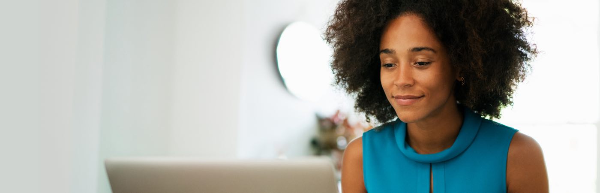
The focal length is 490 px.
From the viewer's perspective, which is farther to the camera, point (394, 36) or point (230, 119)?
point (230, 119)

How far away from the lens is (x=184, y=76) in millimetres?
3049

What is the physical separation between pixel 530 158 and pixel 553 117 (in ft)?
8.37

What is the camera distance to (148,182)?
40.7 inches

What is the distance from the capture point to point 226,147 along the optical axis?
3041 mm

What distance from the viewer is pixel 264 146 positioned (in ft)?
11.0

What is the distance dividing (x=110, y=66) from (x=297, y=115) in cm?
167

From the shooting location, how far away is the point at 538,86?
3.38 meters

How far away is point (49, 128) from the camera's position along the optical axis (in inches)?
69.7

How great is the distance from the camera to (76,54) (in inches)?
76.4

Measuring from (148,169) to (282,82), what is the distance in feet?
8.35

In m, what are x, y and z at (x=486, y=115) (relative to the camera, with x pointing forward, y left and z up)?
(1.30, -0.49, -0.05)

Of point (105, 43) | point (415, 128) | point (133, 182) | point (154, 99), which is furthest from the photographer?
point (154, 99)

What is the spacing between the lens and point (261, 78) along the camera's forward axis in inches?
131

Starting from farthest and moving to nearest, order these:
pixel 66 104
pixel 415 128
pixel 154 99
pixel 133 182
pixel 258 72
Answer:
pixel 258 72 → pixel 154 99 → pixel 66 104 → pixel 415 128 → pixel 133 182

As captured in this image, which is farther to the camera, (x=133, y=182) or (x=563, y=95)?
(x=563, y=95)

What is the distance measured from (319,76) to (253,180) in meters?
3.00

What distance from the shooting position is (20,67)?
160 centimetres

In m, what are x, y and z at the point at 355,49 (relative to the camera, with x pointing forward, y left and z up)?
(1.29, -0.15, 0.12)

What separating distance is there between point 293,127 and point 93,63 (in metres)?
1.87

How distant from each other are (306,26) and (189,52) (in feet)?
3.60

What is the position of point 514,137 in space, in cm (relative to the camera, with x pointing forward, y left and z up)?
(117, -51, -10)

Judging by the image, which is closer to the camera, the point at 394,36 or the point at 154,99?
the point at 394,36
